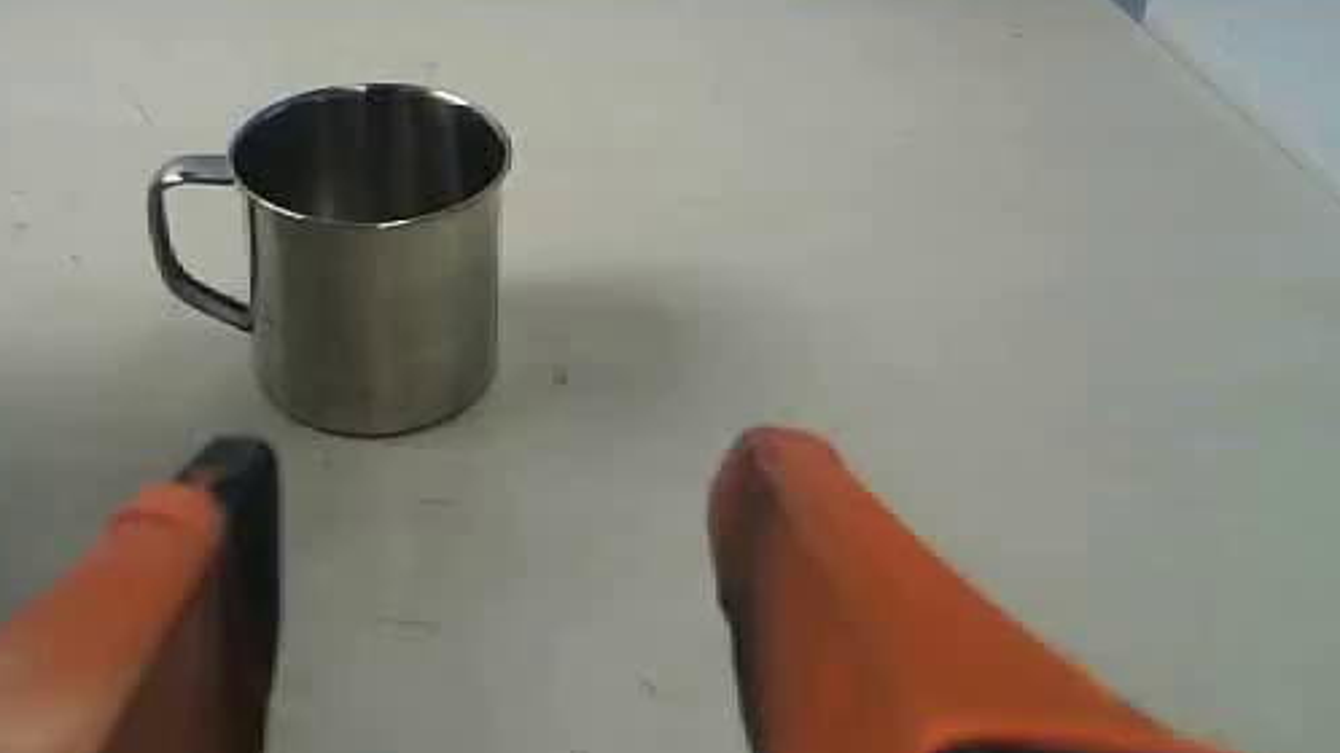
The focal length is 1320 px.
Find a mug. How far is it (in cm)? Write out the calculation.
Pixel: (369, 186)
Endpoints: (329, 87), (329, 428)
Span in pixels = 428 - 87 = 341 px
Real span ≈ 10.6 cm
Depth = focal length · real span / span in pixels = 1320 · 10.6 / 341 = 41.0 cm
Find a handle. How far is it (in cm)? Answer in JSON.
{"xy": [200, 168], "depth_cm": 39.7}
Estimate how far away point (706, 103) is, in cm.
57.8
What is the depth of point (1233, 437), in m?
0.41
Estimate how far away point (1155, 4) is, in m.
0.68
